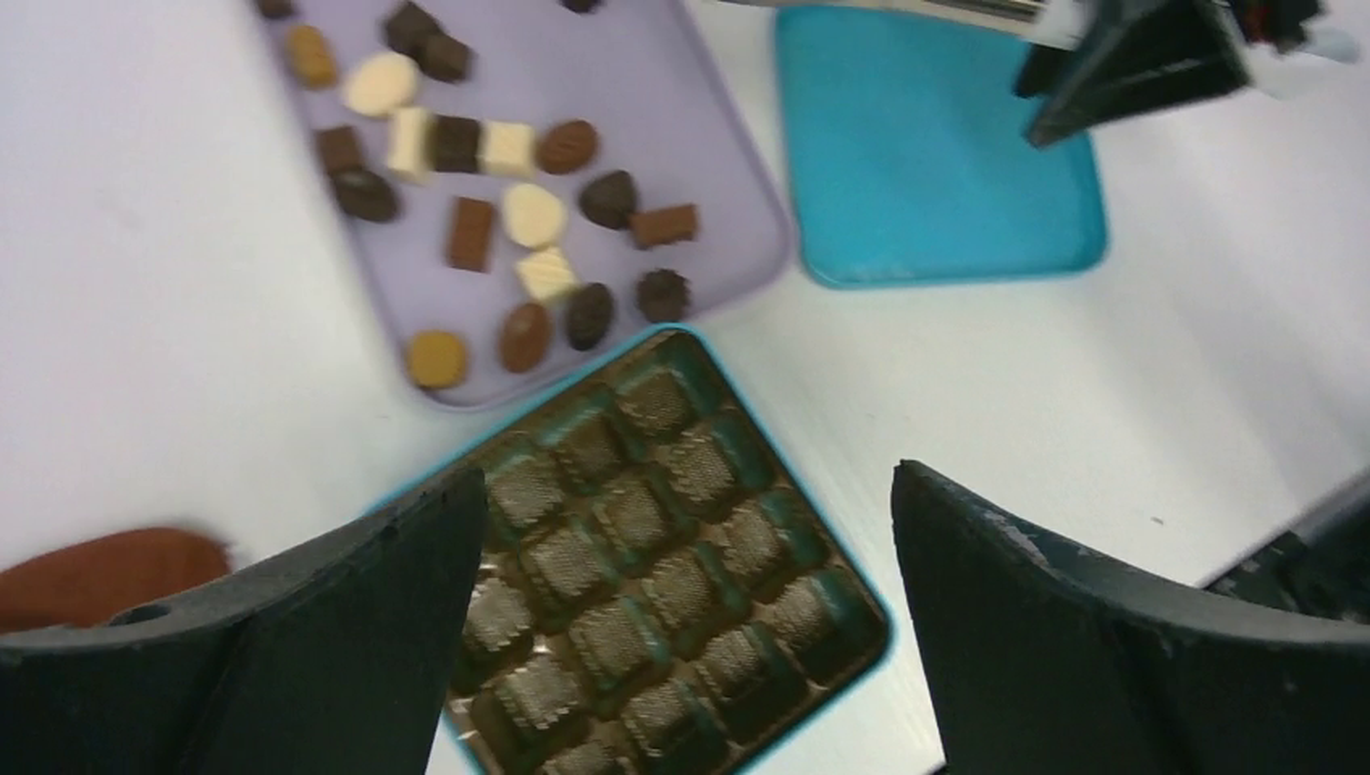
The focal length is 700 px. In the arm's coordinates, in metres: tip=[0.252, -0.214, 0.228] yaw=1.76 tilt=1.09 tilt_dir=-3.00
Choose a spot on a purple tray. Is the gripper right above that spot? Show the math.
Purple tray: at (611, 68)
Going straight down, the gripper lands at: (656, 511)
Error right in the image ~ -0.026 m
Error up in the image ~ 0.247 m
Image right, in the arm's axes = (cos(yaw), sin(yaw)) = (cos(1.76), sin(1.76)) = (-0.188, 0.982)
Image up, in the arm's axes = (-sin(yaw), cos(yaw)) = (-0.982, -0.188)
Move = error right * image right + error up * image up = -0.026 * (-0.188, 0.982) + 0.247 * (-0.982, -0.188) = (-0.238, -0.072) m
Goal = tip + move = (0.252, -0.214) + (-0.238, -0.072) = (0.014, -0.286) m
Distance to move = sqrt((-0.238)**2 + (-0.072)**2) = 0.249 m
Lined up (within 0.02 m)? 0.249 >= 0.02, so no
